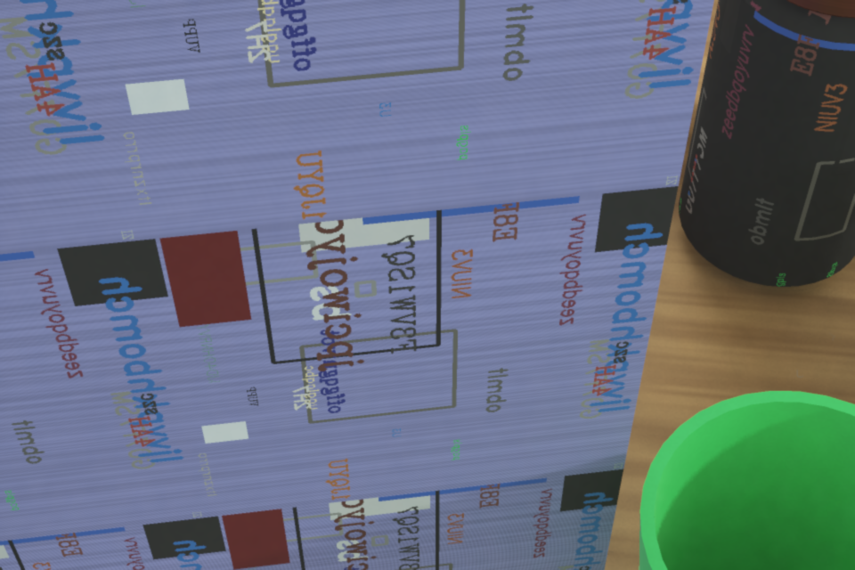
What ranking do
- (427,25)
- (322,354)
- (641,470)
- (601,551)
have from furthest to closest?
(641,470) > (601,551) > (322,354) > (427,25)

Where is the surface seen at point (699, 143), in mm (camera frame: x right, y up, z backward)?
(85, 44, -461)

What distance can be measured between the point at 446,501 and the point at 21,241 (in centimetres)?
12.6

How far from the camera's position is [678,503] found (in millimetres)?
344

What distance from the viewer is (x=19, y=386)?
0.279 m

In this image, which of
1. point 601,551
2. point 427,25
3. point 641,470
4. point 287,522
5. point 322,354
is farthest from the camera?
point 641,470

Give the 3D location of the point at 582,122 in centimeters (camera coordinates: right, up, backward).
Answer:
(2.6, 2.7, -24.3)

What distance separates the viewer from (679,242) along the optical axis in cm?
49.7

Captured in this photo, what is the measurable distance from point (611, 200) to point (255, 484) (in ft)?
0.351

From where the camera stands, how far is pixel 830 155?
429mm

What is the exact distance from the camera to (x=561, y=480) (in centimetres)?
33.3

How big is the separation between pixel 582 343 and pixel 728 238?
0.625 ft

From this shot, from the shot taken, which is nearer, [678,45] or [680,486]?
[678,45]

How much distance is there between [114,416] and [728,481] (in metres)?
0.149

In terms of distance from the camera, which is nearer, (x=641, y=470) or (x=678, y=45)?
(x=678, y=45)

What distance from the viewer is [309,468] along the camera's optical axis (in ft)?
1.032

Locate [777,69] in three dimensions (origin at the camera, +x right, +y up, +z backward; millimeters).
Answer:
(98, 60, -410)

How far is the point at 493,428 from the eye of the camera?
0.312m

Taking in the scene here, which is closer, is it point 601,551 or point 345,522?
point 345,522

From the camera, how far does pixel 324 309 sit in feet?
0.894

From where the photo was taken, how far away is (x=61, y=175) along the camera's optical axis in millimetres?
236

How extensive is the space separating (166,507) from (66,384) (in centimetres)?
5.1

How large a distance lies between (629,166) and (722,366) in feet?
0.737
